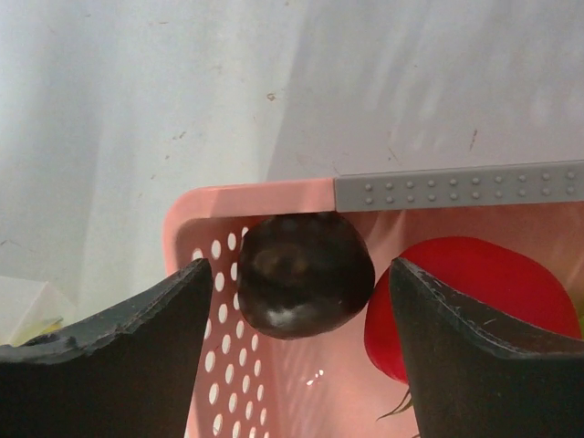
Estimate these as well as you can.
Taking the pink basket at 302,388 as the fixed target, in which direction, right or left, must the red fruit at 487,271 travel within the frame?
Left.

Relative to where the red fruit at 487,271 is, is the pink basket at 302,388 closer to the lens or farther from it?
Farther.

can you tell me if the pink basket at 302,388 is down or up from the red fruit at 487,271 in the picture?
Down.

